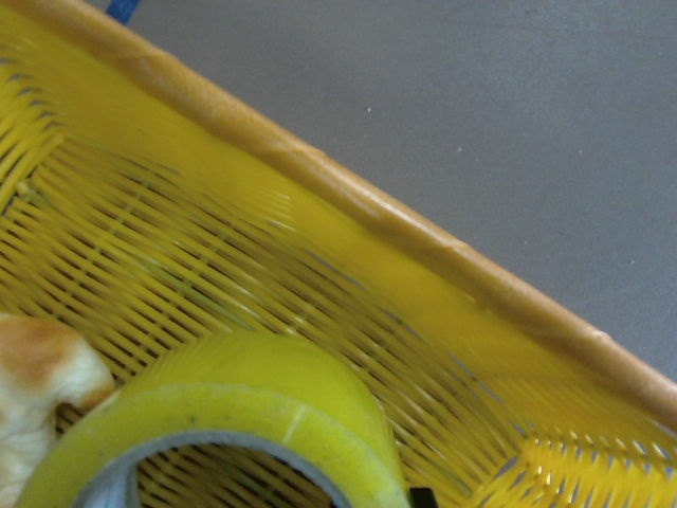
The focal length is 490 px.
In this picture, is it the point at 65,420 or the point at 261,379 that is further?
the point at 65,420

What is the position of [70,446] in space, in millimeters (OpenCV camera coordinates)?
(-57, 41, 104)

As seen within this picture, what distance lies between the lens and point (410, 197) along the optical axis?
19.0cm

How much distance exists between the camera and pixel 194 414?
0.102m

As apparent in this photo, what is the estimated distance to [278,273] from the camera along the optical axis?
0.186 meters

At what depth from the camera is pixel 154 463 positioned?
7.54 inches

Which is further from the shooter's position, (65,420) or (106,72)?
(65,420)

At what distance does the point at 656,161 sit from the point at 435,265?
11.8cm

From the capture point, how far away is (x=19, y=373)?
0.157 meters

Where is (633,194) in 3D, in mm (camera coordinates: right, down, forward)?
(112, -22, 186)

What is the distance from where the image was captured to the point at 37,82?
0.528ft

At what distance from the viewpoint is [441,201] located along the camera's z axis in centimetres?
19.0

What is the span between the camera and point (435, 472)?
0.618 feet

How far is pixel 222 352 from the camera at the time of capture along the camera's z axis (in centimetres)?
12.1

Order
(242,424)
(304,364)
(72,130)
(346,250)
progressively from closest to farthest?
1. (242,424)
2. (304,364)
3. (346,250)
4. (72,130)

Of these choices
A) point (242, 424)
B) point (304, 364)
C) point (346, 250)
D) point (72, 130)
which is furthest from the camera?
point (72, 130)

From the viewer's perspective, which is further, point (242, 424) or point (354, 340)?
point (354, 340)

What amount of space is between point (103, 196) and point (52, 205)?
2.1 cm

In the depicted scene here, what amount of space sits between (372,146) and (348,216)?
7.0cm

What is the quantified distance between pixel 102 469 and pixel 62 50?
0.111 m

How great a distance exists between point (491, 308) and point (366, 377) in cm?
7.1

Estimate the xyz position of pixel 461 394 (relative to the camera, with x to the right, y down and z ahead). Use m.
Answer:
(0.046, 0.054, 0.185)

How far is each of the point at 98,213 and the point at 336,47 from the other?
0.112m
